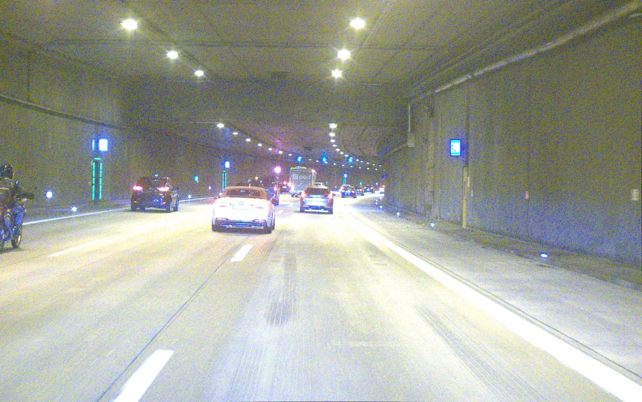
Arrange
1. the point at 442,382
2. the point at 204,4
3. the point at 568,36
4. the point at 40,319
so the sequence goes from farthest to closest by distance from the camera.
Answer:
the point at 204,4 → the point at 568,36 → the point at 40,319 → the point at 442,382

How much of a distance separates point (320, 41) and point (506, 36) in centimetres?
1047

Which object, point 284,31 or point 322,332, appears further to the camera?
point 284,31

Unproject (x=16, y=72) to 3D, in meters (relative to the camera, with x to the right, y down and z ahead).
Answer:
(-10.19, -4.17, 38.66)

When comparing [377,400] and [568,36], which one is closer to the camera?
[377,400]

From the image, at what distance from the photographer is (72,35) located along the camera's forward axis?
40.1 metres

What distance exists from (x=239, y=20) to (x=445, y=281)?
17.8m

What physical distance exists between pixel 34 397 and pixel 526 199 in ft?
84.6

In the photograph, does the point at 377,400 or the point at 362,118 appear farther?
the point at 362,118

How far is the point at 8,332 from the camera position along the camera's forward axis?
11345 millimetres

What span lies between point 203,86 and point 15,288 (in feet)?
165

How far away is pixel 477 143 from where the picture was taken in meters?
41.9

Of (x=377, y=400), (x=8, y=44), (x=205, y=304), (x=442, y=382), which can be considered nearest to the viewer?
(x=377, y=400)

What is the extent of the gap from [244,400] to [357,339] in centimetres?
336

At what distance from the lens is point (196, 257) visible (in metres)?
22.6

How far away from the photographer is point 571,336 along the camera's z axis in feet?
38.4

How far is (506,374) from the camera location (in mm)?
9248

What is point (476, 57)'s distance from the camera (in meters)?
39.3

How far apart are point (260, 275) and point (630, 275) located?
615 cm

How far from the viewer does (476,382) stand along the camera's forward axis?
8.94 m

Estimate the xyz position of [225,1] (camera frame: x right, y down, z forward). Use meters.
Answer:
(-2.43, -5.07, 29.96)

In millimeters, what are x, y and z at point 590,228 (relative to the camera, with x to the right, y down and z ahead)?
(5937, 695, 25061)

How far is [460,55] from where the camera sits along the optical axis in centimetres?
4535
